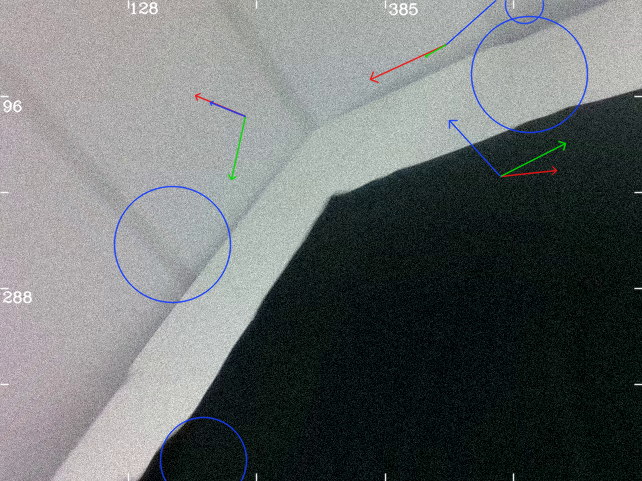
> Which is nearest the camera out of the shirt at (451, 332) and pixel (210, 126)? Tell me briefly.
The shirt at (451, 332), I think.
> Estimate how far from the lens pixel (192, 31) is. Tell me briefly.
The camera is 109.0 cm from pixel (192, 31).
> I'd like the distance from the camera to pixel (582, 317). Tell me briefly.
41.2 cm or so.
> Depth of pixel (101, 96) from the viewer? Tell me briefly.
Somewhere near 95.5 cm.
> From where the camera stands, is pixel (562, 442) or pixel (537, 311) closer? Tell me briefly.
Should be pixel (562, 442).
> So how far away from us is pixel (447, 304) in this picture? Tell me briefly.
The depth is 51.4 cm.
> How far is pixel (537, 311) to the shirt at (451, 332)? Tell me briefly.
Around 7.0 cm.
